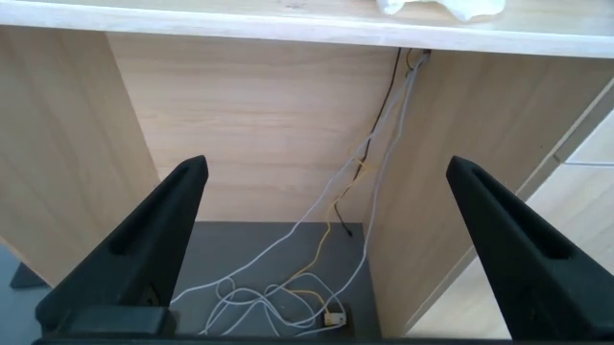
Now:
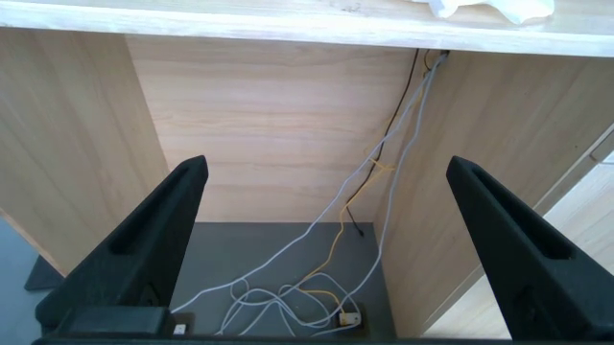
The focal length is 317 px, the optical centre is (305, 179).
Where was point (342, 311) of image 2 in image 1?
[326, 311]
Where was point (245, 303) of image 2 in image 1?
[230, 302]
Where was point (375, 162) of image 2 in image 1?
[360, 161]
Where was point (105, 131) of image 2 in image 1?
[84, 129]
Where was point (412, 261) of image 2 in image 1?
[396, 261]
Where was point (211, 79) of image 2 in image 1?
[194, 77]
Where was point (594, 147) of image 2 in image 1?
[557, 147]
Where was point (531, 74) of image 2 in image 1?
[502, 73]
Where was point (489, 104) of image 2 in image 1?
[465, 104]
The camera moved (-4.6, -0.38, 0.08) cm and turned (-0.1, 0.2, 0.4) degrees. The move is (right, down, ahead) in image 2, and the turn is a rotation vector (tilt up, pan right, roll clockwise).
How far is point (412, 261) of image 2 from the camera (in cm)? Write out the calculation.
Same point in image 1: (396, 261)
Lens distortion: small
Without the rotation = (396, 261) rotated by (0.1, -0.2, -0.4) degrees = (395, 260)
Disparity in x = 395 - 412 = -17 px
Pixels from centre = 395 - 305 = 90 px
Depth = (focal length * move right - pixels from centre * move ahead) / disparity = (317 * (-4.6) - 90 * 0.08) / (-17) = (-1458.2 - 7.2) / (-17) = -1465.4 / (-17) = 86.2 cm
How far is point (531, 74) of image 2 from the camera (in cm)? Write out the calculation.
Same point in image 1: (502, 73)
Lens distortion: small
Without the rotation = (502, 73) rotated by (0.1, -0.2, -0.4) degrees = (500, 71)
Disparity in x = 500 - 531 = -31 px
Pixels from centre = 500 - 305 = 195 px
Depth = (focal length * move right - pixels from centre * move ahead) / disparity = (317 * (-4.6) - 195 * 0.08) / (-31) = (-1458.2 - 15.6) / (-31) = -1473.8 / (-31) = 47.5 cm
